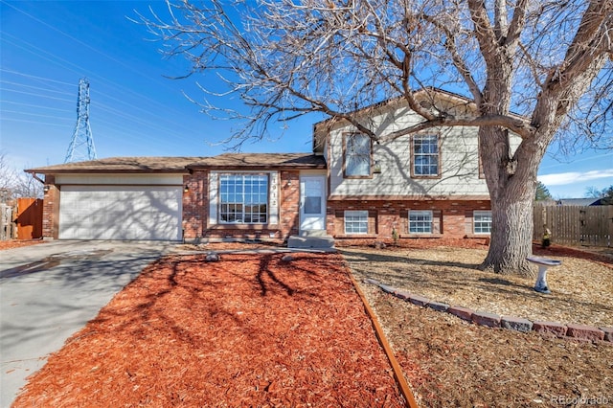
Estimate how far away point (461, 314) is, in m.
3.359
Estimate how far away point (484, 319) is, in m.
3.164
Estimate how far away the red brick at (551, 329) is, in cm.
293.4
